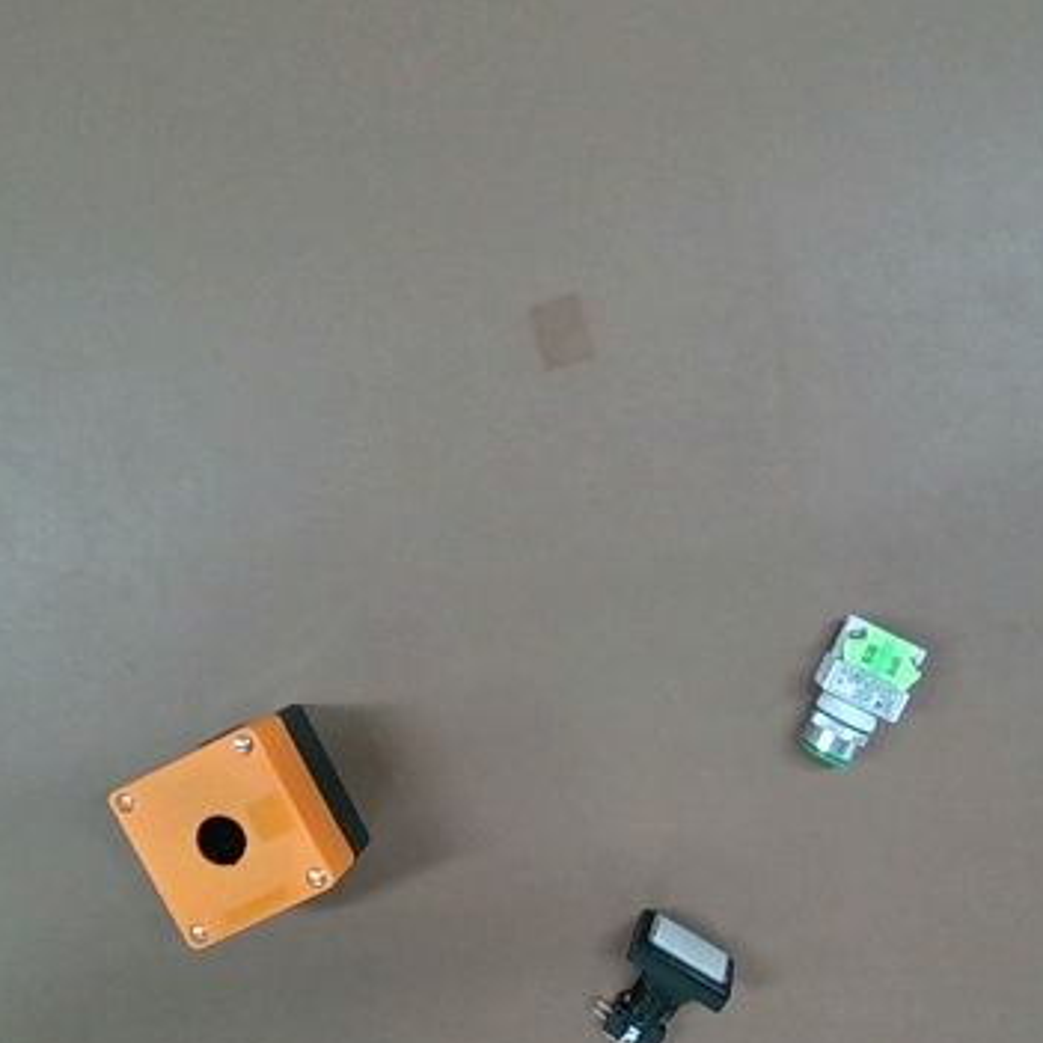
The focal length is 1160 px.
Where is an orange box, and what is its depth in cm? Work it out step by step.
Pixel: (245, 827)
Edges: (150, 876), (338, 780)
Apparent size = √((338 - 150)² + (876 - 780)²) = 211 px
Physical size ≈ 8.8 cm
Distance = focal length · physical size / apparent size = 1160 · 8.8 / 211 = 48.4 cm
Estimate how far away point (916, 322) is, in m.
0.51
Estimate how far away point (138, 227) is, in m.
0.51
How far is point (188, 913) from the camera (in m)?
0.48
